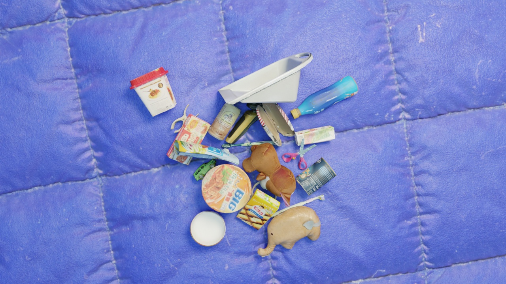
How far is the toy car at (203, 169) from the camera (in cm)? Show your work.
Opposite edges: (214, 159), (195, 179)
Actual size across the line of sight ≈ 8.9 cm
Size in the image = sqrt((214 - 195)^2 + (179 - 159)^2) = 28 px
Focal length ≈ 360 px
Depth = focal length * actual size / size in the image = 360 * 8.9 / 28 = 114.4 cm
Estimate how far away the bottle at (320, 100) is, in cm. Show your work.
Opposite edges: (292, 114), (356, 82)
Actual size across the line of sight ≈ 22.6 cm
Size in the image = sqrt((356 - 292)^2 + (114 - 82)^2) = 72 px
Depth = focal length * actual size / size in the image = 360 * 22.6 / 72 = 113.0 cm
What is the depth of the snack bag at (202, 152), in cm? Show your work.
Opposite edges: (174, 147), (237, 157)
Actual size across the line of sight ≈ 19.6 cm
Size in the image = sqrt((237 - 174)^2 + (157 - 147)^2) = 64 px
Depth = focal length * actual size / size in the image = 360 * 19.6 / 64 = 110.3 cm
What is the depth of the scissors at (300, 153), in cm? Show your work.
Opposite edges: (314, 144), (302, 169)
Actual size across the line of sight ≈ 9.1 cm
Size in the image = sqrt((314 - 302)^2 + (169 - 144)^2) = 28 px
Depth = focal length * actual size / size in the image = 360 * 9.1 / 28 = 117.0 cm
